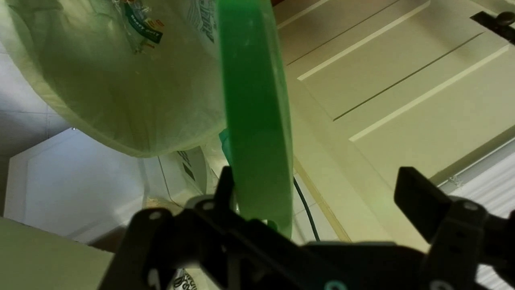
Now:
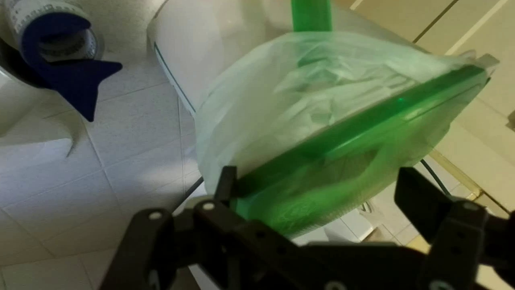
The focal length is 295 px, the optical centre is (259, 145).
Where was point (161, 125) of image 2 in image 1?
hidden
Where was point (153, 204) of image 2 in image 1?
[4, 131]
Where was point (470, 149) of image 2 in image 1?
[355, 208]
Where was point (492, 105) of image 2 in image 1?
[390, 182]
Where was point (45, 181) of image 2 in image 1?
out of view
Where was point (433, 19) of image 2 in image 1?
[360, 103]
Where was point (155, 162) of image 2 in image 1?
[14, 75]
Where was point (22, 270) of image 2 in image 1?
out of view
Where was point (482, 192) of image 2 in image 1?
hidden
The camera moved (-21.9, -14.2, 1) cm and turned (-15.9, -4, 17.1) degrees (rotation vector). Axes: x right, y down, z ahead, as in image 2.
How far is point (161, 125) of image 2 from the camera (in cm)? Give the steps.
Same point in image 1: hidden, so can't triangulate
Depth ≈ 37.9 cm
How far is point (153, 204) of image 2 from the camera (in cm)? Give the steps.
Same point in image 1: (4, 131)
Lens distortion: small
Without the rotation = (4, 131) rotated by (15.9, 4, -17.1) degrees = (29, 122)
Shift in x = 29 - 153 = -124 px
Pixels from centre = 29 - 259 = -230 px
Depth = (focal length * move right - pixels from centre * move ahead) / shift = (295 * (-21.9) - (-230) * 1) / (-124) = (-6460.5 - (-230)) / (-124) = -6230.5 / (-124) = 50.2 cm
